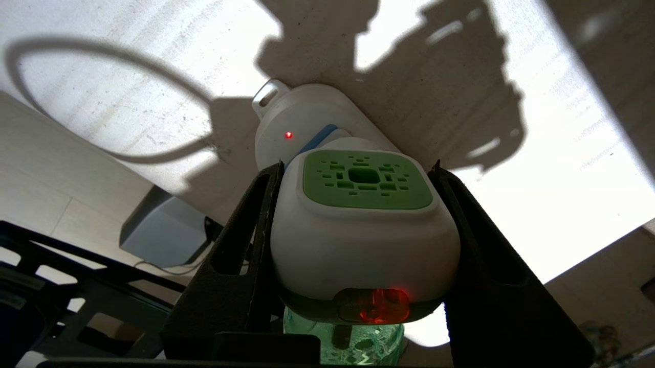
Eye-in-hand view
Please verify whether the lens is less than 0.2 m from the strip near 302,122. Yep.
Estimate, in the real 3D scene, the distance from the strip near 302,122 to point 305,293. (Unit: meters) The segment joining the strip near 302,122 and point 305,293 has a length of 0.080 m.
How do point 305,293 and point 133,353 compare, which is closer to the camera? For point 305,293 versus point 133,353, closer to the camera is point 305,293.
From point 86,352, how far is point 22,53 in meters? From point 86,352 to point 22,53 it is 0.361 m.
What's farther from the viewpoint: point 406,230 or point 324,97? In this photo, of point 406,230 and point 324,97, the more distant one is point 324,97.
Is point 86,352 or is point 22,53 the farther one from the camera? Comparing point 22,53 and point 86,352, the more distant object is point 86,352.
Point 133,353 to point 437,284, how far in meters? Measured point to point, point 133,353 and point 437,284 are 0.416 m apart.
